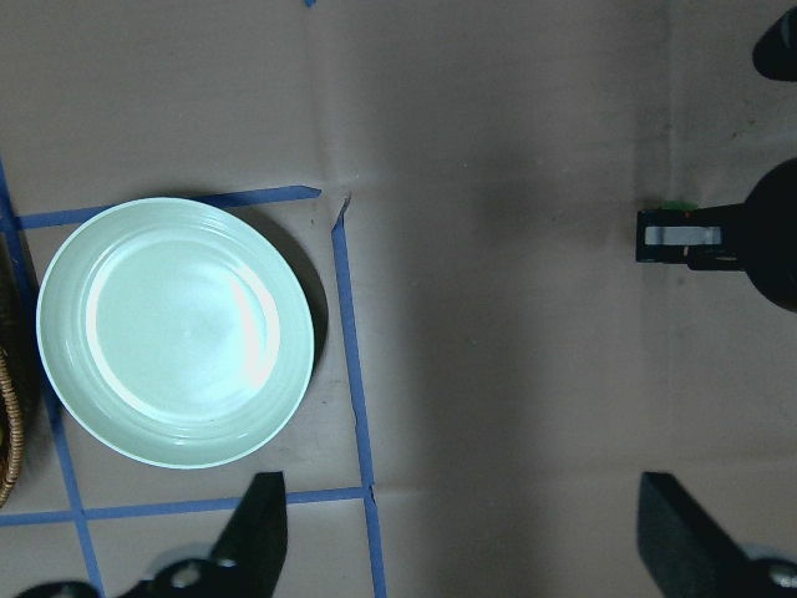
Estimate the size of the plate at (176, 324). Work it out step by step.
Real size: about 19.2 cm
Edge pixels: (37, 333), (311, 333)
Size in the image = 311 - 37 = 274 px
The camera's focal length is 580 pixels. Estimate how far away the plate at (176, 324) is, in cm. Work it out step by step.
Distance from the camera = focal length * real size / size in the image = 580 * 19.2 / 274 = 40.6 cm
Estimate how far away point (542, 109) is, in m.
0.40
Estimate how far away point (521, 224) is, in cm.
41.2
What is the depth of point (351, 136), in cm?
40.2
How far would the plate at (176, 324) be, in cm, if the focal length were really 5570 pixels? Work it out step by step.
Distance from the camera = focal length * real size / size in the image = 5570 * 19.2 / 274 = 390.3 cm
